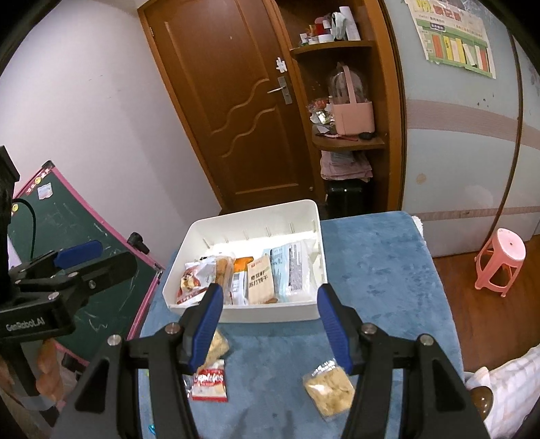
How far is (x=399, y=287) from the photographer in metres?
0.317

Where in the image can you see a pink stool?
[499,260]

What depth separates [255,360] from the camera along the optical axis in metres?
0.295

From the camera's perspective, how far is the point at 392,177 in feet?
2.343

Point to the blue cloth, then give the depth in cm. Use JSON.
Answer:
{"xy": [378, 257], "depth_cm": 38.1}

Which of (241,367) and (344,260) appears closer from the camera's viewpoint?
(241,367)

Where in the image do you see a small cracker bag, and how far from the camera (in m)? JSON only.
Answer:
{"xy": [329, 391], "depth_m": 0.207}

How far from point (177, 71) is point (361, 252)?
5.098 ft

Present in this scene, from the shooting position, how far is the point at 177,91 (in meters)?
1.192

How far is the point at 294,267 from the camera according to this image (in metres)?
0.383

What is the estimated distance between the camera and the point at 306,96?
111.5 centimetres

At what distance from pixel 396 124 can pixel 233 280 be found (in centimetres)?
70.6

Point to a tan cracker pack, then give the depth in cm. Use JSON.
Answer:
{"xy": [260, 283], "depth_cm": 37.9}

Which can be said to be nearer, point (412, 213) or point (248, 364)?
point (248, 364)

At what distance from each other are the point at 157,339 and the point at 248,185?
1.642 metres

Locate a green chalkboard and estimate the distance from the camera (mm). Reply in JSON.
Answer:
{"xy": [118, 304], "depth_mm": 551}

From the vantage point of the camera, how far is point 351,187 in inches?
41.10

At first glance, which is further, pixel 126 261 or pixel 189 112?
pixel 189 112

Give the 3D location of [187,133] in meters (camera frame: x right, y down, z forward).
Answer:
(-0.624, -0.663, 1.402)

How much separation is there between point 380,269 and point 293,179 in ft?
4.177

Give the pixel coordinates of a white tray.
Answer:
(313, 216)

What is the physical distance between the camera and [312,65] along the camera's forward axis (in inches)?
38.12

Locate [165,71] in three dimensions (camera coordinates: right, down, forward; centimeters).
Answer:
(-73.8, -107.4, 107.6)
